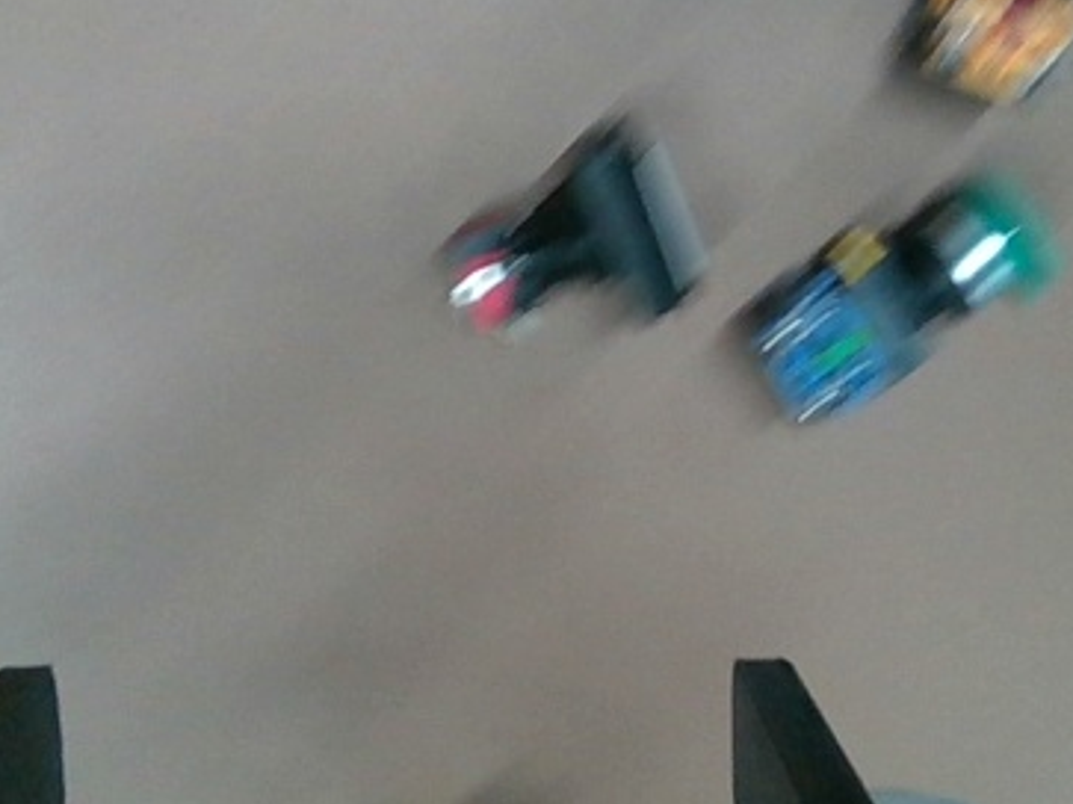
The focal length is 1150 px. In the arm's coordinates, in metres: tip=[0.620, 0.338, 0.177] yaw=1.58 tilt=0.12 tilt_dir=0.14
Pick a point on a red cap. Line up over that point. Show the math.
Red cap: at (489, 291)
Spot straight below the gripper: (421, 326)
Gap right in the picture ≈ 0.019 m
Gap up in the picture ≈ 0.015 m
Picture right, in the arm's axes = (cos(yaw), sin(yaw)) = (cos(1.58), sin(1.58)) = (-0.009, 1.000)
Picture up, in the arm's axes = (-sin(yaw), cos(yaw)) = (-1.000, -0.009)
Move = gap right · picture right + gap up · picture up = 0.019 · (-0.009, 1.000) + 0.015 · (-1.000, -0.009) = (-0.015, 0.019) m
Goal = tip + move = (0.620, 0.338) + (-0.015, 0.019) = (0.605, 0.357) m
Distance to move = √((-0.015)² + 0.019²) = 0.024 m
Lined up to begin with (within 0.02 m)? 0.024 ≥ 0.02, so no
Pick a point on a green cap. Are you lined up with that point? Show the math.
Green cap: at (1018, 240)
Spot straight below the gripper: (421, 326)
Gap right in the picture ≈ 0.163 m
Gap up in the picture ≈ 0.028 m
Picture right, in the arm's axes = (cos(yaw), sin(yaw)) = (cos(1.58), sin(1.58)) = (-0.009, 1.000)
Picture up, in the arm's axes = (-sin(yaw), cos(yaw)) = (-1.000, -0.009)
Move = gap right · picture right + gap up · picture up = 0.163 · (-0.009, 1.000) + 0.028 · (-1.000, -0.009) = (-0.029, 0.163) m
Goal = tip + move = (0.620, 0.338) + (-0.029, 0.163) = (0.591, 0.501) m
Distance to move = √((-0.029)² + 0.163²) = 0.166 m
Lined up (within 0.02 m)? 0.166 ≥ 0.02, so no
